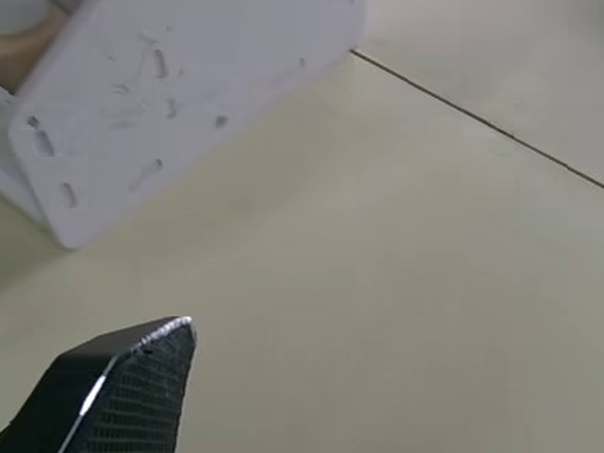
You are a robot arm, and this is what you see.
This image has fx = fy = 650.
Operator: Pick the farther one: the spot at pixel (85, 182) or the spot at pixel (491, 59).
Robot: It's the spot at pixel (491, 59).
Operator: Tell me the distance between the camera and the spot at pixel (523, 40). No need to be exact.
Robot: The depth is 14 inches.
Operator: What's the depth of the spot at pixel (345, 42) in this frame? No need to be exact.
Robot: Close to 13 inches.
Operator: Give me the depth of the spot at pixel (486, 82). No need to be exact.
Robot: 13 inches from the camera.
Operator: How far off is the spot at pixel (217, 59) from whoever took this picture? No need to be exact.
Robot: Somewhere near 11 inches.
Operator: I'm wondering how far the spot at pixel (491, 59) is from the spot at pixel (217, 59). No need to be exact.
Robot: Around 6 inches.
